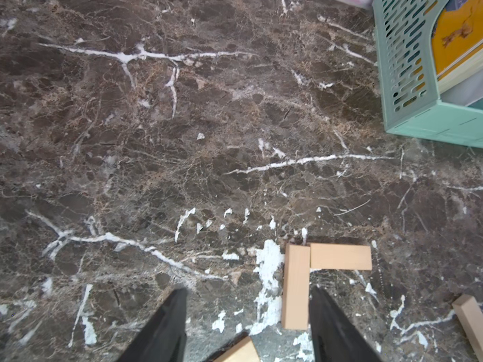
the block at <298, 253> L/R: Right
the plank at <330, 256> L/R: Right
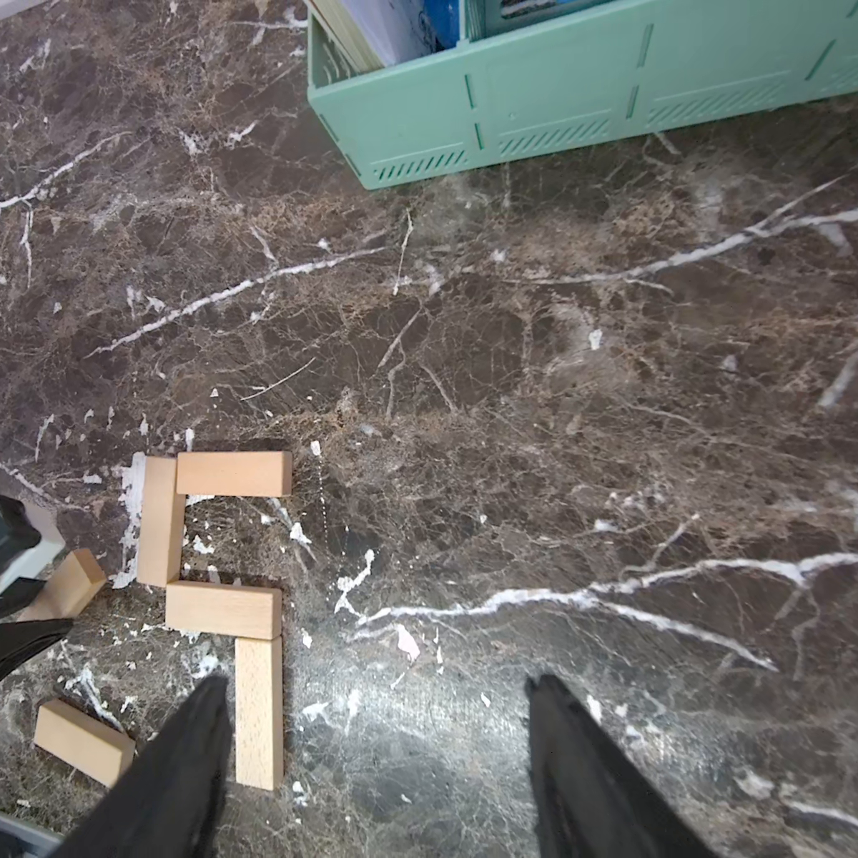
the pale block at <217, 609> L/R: Left
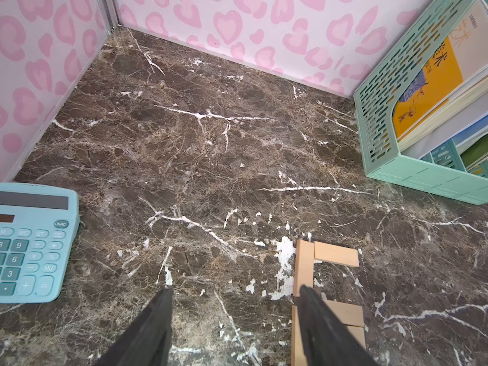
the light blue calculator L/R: Left
